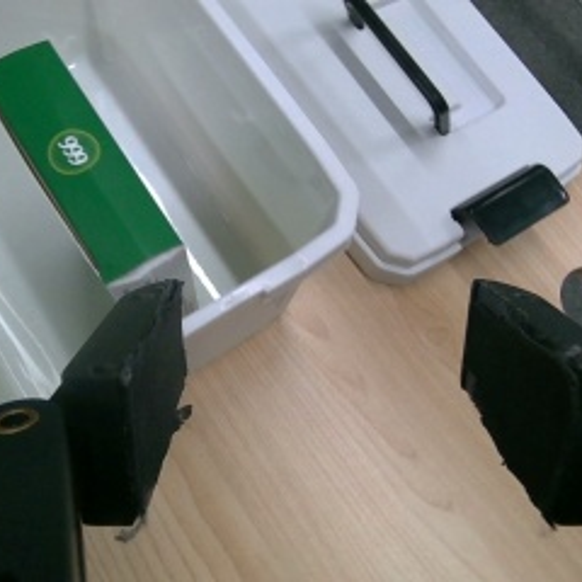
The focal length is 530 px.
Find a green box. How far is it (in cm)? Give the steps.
Pixel: (100, 195)
Opposite edges: (55, 207), (129, 161)
Span in the image = sqrt((129 - 55)^2 + (207 - 161)^2) = 87 px
Real span ≈ 2.7 cm
Distance = focal length * real span / span in the image = 530 * 2.7 / 87 = 16.4 cm
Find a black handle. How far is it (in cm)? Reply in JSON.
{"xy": [396, 49], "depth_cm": 30.0}
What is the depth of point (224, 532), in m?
0.272
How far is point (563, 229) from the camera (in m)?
0.353
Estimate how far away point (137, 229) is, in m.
0.162
